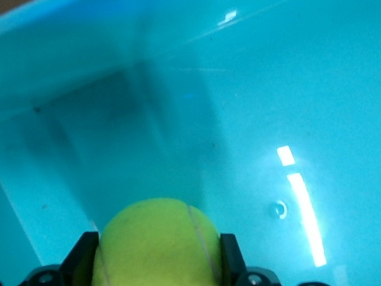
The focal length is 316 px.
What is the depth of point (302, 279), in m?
0.194
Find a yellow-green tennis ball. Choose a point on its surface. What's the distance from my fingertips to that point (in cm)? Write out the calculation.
Where the fingertips would meet: at (161, 248), depth ~ 16.4 cm
Yellow-green tennis ball: at (156, 264), depth ~ 13.2 cm
Ahead = object depth - fingertip depth = 13.2 - 16.4 = -3.2 cm
Right of the fingertips ~ 0.0 cm
Down from the fingertips ~ -0.5 cm
Distance = sqrt(ahead**2 + right**2 + down**2) = sqrt((-3.2)**2 + 0.0**2 + (-0.5)**2) = 3.2 cm
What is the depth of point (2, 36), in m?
0.089
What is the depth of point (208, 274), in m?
0.134
